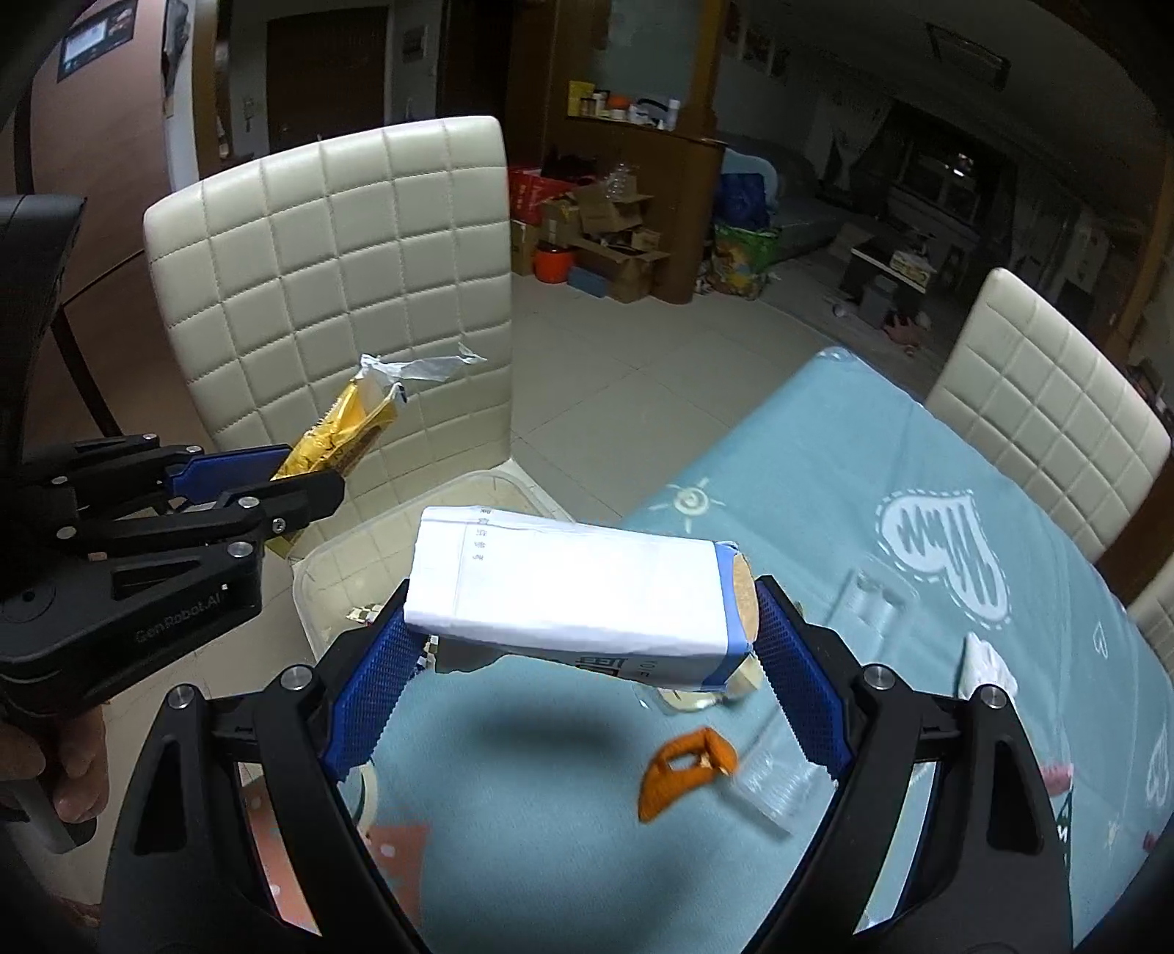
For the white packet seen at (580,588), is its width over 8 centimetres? no
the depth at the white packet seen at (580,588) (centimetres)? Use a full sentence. The white packet seen at (580,588) has a depth from the camera of 10.2 centimetres.
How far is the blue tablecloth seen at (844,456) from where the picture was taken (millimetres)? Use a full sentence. The blue tablecloth seen at (844,456) lies at roughly 340 millimetres from the camera.
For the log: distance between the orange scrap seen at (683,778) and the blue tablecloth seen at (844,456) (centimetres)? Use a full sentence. distance from the orange scrap seen at (683,778) to the blue tablecloth seen at (844,456) is roughly 29.2 centimetres
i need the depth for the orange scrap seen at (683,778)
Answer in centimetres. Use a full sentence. Along the camera's viewing axis, the orange scrap seen at (683,778) is 16.1 centimetres out.
